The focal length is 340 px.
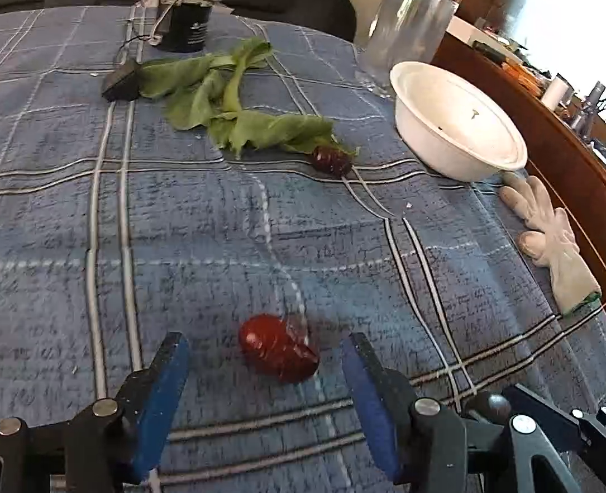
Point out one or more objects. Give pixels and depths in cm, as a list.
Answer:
- red fruit (277, 349): 12.1 cm

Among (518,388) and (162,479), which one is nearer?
(162,479)

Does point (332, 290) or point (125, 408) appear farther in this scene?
point (332, 290)

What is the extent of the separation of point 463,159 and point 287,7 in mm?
1030

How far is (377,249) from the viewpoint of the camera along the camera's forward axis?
189 millimetres

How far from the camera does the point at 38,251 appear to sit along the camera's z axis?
111mm

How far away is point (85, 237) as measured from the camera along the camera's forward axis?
0.129 meters

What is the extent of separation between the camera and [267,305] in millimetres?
140

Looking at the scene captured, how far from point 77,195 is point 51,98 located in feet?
0.411

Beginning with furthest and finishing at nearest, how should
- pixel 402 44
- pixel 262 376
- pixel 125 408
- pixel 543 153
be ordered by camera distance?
pixel 543 153
pixel 402 44
pixel 262 376
pixel 125 408

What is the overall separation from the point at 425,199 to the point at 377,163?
0.154 feet

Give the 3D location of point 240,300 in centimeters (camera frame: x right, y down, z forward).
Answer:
(-2.5, 2.2, 13.8)

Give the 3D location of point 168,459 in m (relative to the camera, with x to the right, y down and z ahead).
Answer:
(-0.044, 0.073, 0.095)

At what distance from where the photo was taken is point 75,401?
9.3 centimetres

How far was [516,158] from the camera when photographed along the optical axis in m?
0.265

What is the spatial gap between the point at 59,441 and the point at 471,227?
28.1 cm

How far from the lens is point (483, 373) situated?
163 millimetres

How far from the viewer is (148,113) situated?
0.206 meters
